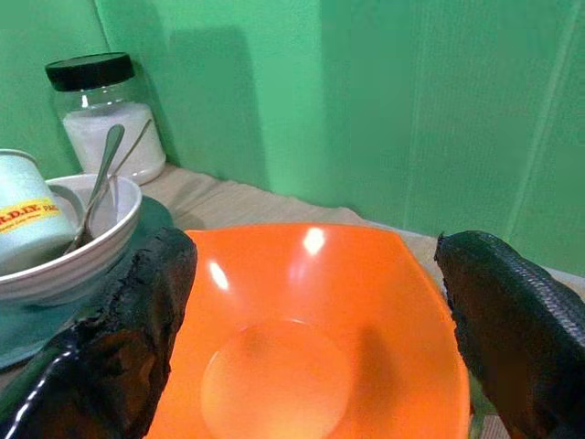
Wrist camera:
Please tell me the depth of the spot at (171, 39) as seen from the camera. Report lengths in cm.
Somewhere near 41.9 cm.
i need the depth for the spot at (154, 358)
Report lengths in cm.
Depth: 7.1 cm.
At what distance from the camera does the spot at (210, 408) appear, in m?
0.211 m, roughly.
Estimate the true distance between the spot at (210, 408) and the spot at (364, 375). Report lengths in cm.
Somewhere around 8.9 cm.
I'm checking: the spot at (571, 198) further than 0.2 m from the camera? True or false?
true
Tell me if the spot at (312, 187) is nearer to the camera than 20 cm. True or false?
false
